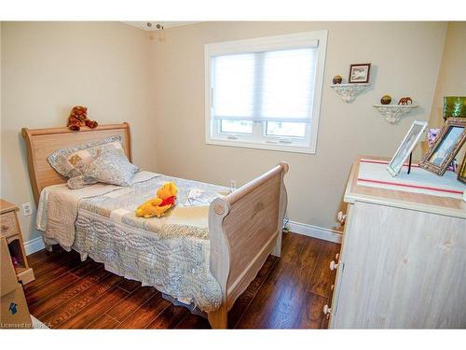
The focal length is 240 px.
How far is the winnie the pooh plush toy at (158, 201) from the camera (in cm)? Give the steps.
Edge pixels: (138, 217), (175, 184)
Actual size ≈ 36.4 cm
Size in the image = √((175 - 138)² + (217 - 184)²) = 50 px
Depth = focal length · actual size / size in the image = 240 · 36.4 / 50 = 174.7 cm
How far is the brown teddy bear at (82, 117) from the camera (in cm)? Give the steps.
Edge pixels: (66, 123), (98, 123)
Actual size ≈ 32.5 cm
Size in the image = 98 - 66 = 32 px
Depth = focal length · actual size / size in the image = 240 · 32.5 / 32 = 243.8 cm
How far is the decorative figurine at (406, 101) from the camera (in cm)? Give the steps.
Edge pixels: (398, 102), (413, 102)
Actual size ≈ 12.8 cm
Size in the image = 413 - 398 = 15 px
Depth = focal length · actual size / size in the image = 240 · 12.8 / 15 = 204.8 cm
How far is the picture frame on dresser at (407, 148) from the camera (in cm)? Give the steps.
Edge pixels: (422, 121), (391, 175)
Actual size ≈ 31.5 cm
Size in the image = √((422 - 391)² + (175 - 121)²) = 62 px
Depth = focal length · actual size / size in the image = 240 · 31.5 / 62 = 121.9 cm
